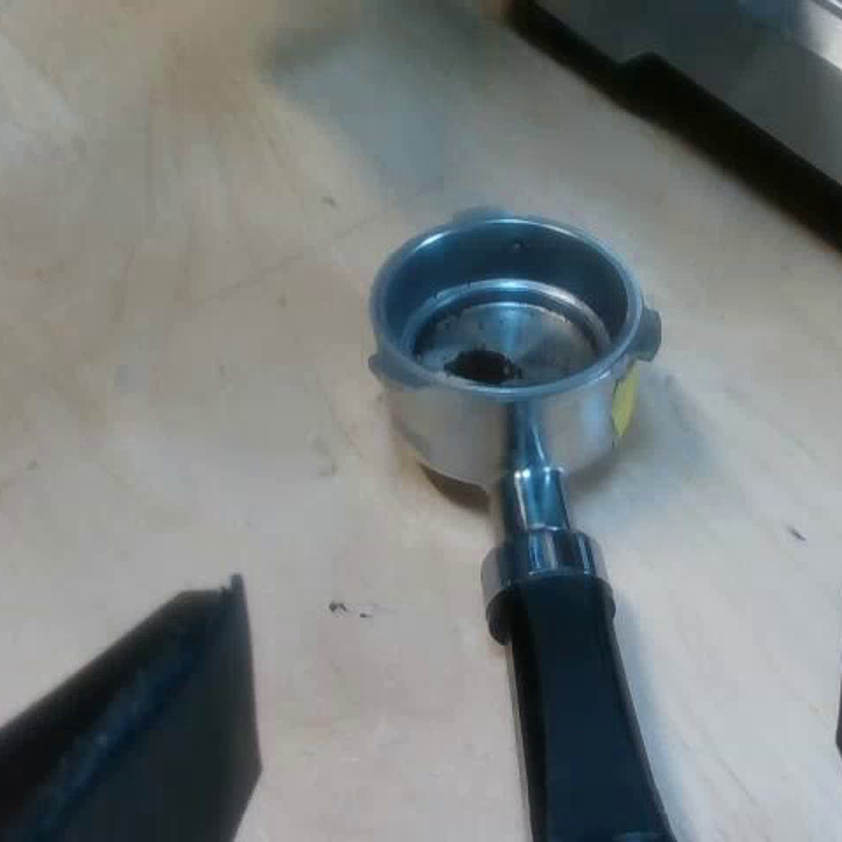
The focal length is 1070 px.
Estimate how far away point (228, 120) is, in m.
0.327
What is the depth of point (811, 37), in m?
0.280
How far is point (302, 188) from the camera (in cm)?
31.1
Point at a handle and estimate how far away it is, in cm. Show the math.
Position in the image: (592, 790)
Edges: (522, 725), (630, 704)
Size in the image = sqrt((630 - 522)^2 + (725 - 704)^2) = 110 px
Real size: about 2.0 cm
Depth = focal length * real size / size in the image = 1070 * 2.0 / 110 = 19.5 cm
